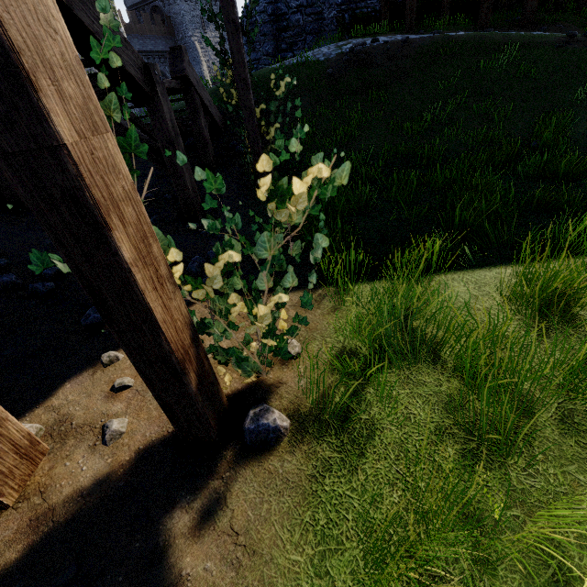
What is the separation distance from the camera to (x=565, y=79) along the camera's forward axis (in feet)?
27.3

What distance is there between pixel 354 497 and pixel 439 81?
11393 millimetres

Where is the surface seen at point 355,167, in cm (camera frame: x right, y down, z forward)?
(155, -317, 737)

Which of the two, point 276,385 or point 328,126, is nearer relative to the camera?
point 276,385

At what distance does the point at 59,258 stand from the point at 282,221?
132 centimetres

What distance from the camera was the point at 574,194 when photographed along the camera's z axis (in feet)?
14.3

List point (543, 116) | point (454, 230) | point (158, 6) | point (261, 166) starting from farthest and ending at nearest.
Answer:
1. point (158, 6)
2. point (543, 116)
3. point (454, 230)
4. point (261, 166)

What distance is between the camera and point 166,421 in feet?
7.54

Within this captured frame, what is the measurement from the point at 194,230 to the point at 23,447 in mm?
4172

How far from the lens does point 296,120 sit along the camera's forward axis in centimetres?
927

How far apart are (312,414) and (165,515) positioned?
111 cm

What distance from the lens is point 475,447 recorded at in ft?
6.14

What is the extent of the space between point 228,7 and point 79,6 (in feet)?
9.95

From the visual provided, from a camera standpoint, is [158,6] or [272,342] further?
[158,6]

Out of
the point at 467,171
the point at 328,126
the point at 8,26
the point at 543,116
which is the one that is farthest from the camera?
the point at 328,126

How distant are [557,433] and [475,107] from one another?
9.23 metres

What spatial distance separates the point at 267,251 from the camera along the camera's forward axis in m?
2.02

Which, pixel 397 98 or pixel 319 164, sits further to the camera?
pixel 397 98

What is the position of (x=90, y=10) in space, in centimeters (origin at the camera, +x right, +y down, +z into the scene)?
(-235, -328, 340)

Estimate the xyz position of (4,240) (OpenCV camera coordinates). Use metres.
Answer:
(-4.78, -0.87, 4.84)

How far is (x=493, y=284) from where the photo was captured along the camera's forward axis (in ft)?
10.5

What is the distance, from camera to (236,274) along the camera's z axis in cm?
206

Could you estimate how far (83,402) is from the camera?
8.18 ft
